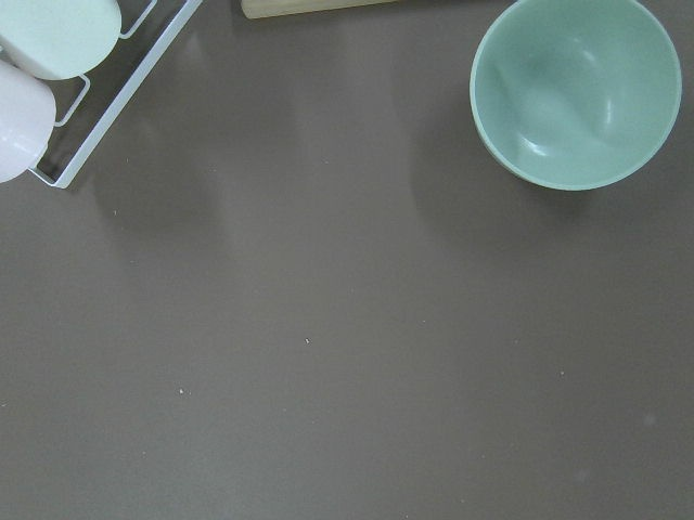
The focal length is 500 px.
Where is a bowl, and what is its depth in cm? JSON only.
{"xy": [577, 78], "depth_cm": 37.4}
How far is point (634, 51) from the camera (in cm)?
33.9
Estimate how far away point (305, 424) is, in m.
0.395
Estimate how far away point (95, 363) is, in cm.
40.7
